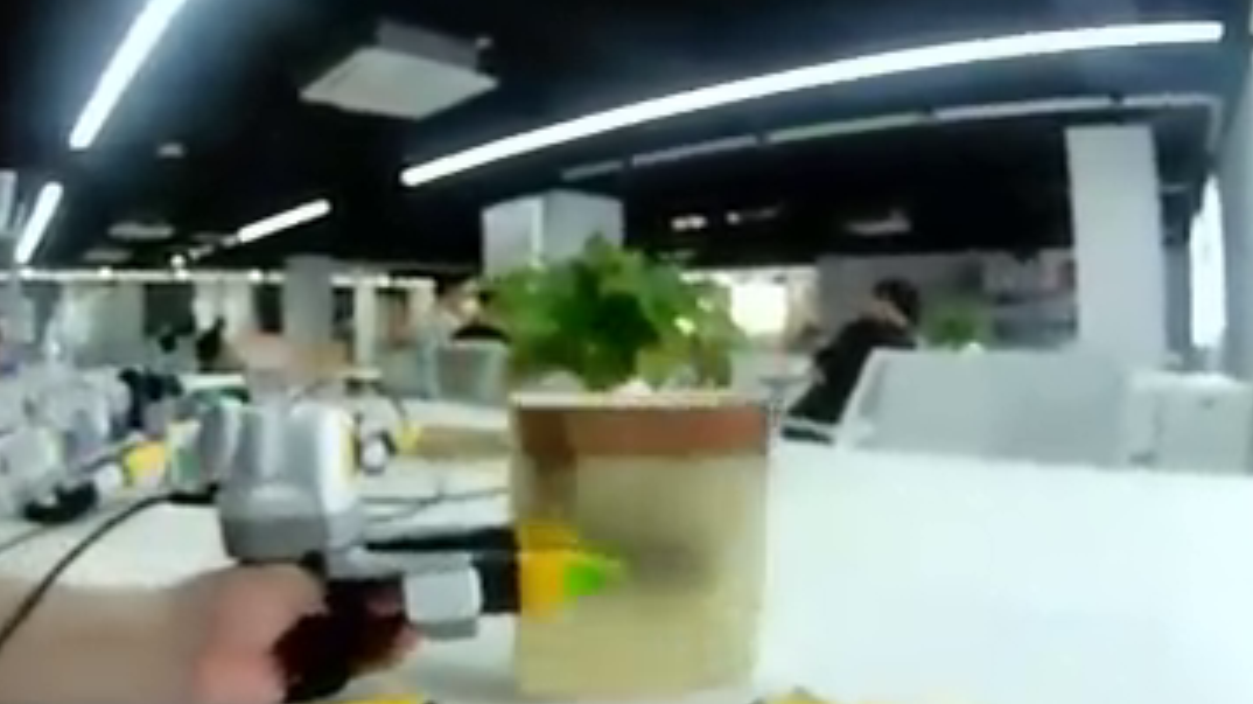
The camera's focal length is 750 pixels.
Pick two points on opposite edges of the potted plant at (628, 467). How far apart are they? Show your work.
Actual size ~ 12.5 cm
Edge pixels: (512, 477), (766, 457)
Size in pixels = sqrt((766 - 512)**2 + (477 - 457)**2) = 255 px
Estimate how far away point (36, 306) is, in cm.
445.4
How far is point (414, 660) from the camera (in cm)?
39.8
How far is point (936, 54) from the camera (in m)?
3.597
